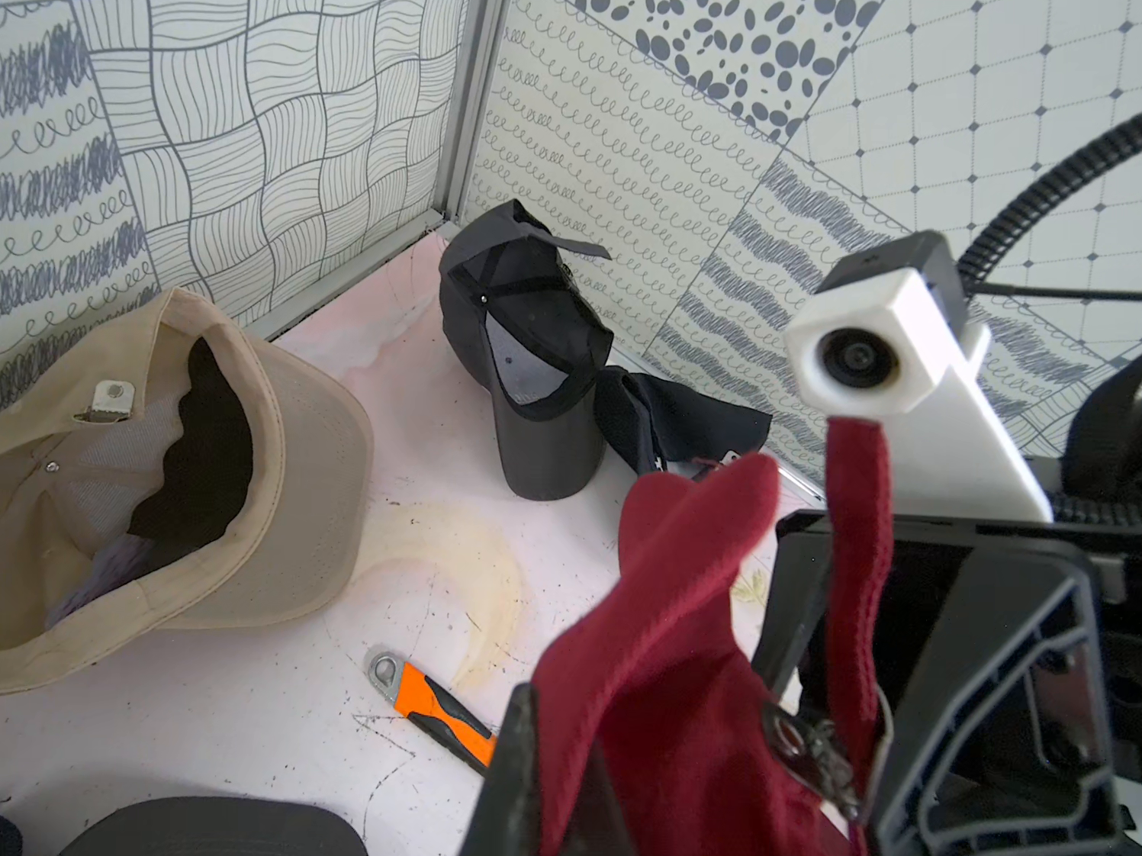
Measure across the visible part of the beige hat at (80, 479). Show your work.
Actual span ~ 14.9 cm
Endpoints: (50, 367), (125, 643)
Span in the image = sqrt((125 - 50)**2 + (643 - 367)**2) = 286 px
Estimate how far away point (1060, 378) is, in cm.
50.5
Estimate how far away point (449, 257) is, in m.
0.448
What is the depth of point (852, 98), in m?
0.457
